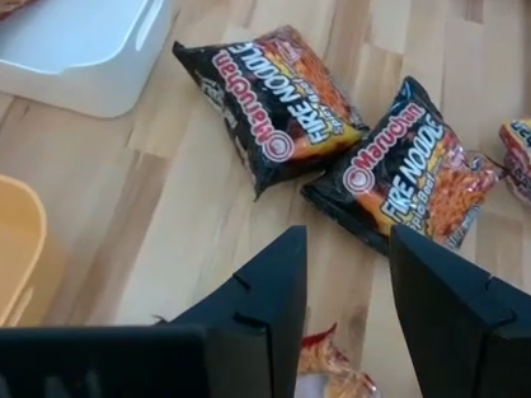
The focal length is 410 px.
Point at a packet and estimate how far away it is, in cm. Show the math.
Pixel: (405, 179)
Opposite edges: (363, 141), (463, 235)
Apparent size = sqrt((463 - 363)^2 + (235 - 141)^2) = 137 px
True size: about 10.4 cm
Distance = focal length * true size / apparent size = 410 * 10.4 / 137 = 31.1 cm
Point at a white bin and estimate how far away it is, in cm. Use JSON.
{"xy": [70, 55], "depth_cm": 33.6}
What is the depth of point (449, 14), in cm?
46.6
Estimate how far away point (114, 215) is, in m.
0.301
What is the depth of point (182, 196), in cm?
31.7
